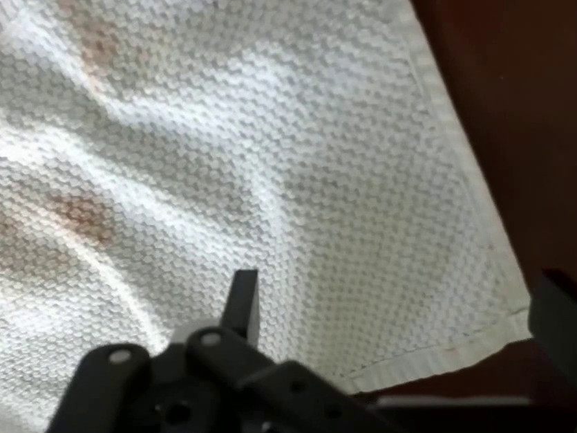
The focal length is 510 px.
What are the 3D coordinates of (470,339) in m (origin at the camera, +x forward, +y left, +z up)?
(0.208, -0.076, -0.051)

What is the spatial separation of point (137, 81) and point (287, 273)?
9.3cm

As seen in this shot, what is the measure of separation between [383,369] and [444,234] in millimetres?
69

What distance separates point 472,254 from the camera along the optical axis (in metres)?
0.20

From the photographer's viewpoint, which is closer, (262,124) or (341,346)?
(262,124)

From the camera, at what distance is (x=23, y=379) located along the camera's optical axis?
0.26 meters

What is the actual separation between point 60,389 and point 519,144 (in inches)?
9.61

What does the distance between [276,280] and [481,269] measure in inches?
3.28

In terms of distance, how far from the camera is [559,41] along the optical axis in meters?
0.17

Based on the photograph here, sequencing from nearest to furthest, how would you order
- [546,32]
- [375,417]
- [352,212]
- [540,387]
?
[375,417], [546,32], [352,212], [540,387]

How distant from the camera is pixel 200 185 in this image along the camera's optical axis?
201 mm

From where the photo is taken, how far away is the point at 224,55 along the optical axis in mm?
178

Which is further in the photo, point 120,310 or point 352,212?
point 120,310

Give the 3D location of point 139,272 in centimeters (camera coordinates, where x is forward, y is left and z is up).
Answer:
(22.0, 6.4, -2.4)

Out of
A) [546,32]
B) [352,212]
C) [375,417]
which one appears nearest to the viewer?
[375,417]

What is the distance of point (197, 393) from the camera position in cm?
11.2

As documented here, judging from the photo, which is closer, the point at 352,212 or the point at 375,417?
the point at 375,417

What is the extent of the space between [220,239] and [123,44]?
81mm

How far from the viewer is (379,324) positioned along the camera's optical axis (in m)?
0.21

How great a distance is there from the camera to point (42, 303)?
0.23m

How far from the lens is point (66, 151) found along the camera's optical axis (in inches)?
8.01

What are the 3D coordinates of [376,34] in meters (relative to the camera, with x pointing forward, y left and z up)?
(0.169, -0.029, 0.060)

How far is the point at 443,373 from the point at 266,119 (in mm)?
136
